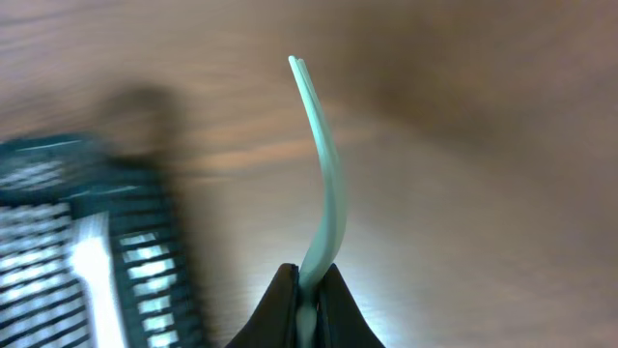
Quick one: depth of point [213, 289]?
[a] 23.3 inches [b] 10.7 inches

b

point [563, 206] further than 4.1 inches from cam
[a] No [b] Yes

b

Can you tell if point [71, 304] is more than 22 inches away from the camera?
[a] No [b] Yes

a

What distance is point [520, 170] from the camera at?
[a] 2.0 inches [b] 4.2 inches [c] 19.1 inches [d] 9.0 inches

d

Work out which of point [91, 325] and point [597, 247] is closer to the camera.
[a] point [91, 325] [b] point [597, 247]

b

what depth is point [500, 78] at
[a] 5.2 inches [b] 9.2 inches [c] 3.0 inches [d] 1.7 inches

b

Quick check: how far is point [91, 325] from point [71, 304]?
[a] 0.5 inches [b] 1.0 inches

b

